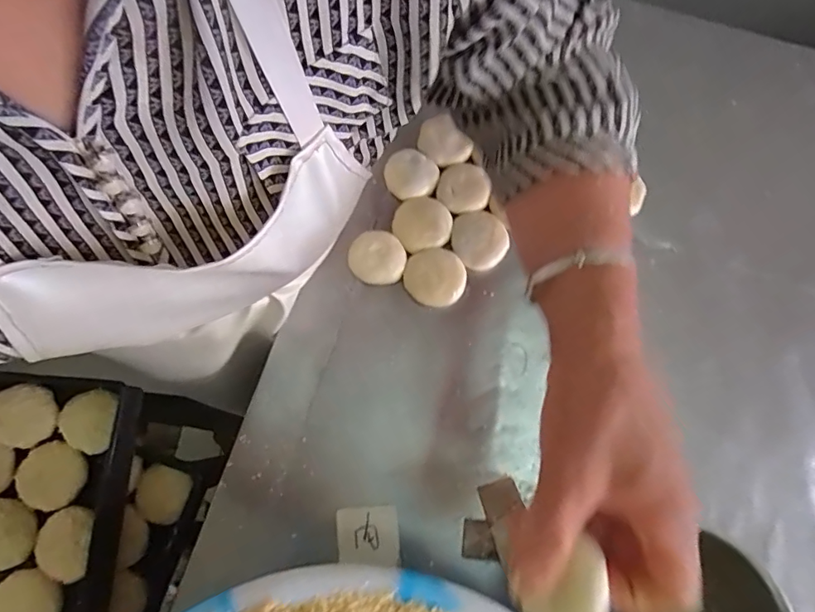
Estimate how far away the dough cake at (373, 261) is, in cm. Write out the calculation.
Edges: (347, 258), (407, 258)
Actual size ≈ 6.0 cm
Size in pixels = 407 − 347 = 60 px
Focal length ≈ 490 px
Depth = focal length × actual size / size in pixels = 490 × 6.0 / 60 = 49.0 cm
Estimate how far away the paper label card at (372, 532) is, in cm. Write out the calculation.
Edges: (336, 536), (399, 536)
Actual size ≈ 5.7 cm
Size in pixels = 399 − 336 = 63 px
Depth = focal length × actual size / size in pixels = 490 × 5.7 / 63 = 44.3 cm
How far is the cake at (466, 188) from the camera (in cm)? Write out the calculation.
Edges: (436, 188), (490, 188)
Actual size ≈ 5.6 cm
Size in pixels = 490 − 436 = 54 px
Depth = focal length × actual size / size in pixels = 490 × 5.6 / 54 = 50.8 cm
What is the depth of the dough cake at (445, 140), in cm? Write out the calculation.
Edges: (425, 120), (462, 162)
Actual size ≈ 5.9 cm
Size in pixels = √((462 − 425)² + (162 − 120)²) = 56 px
Depth = focal length × actual size / size in pixels = 490 × 5.9 / 56 = 51.6 cm
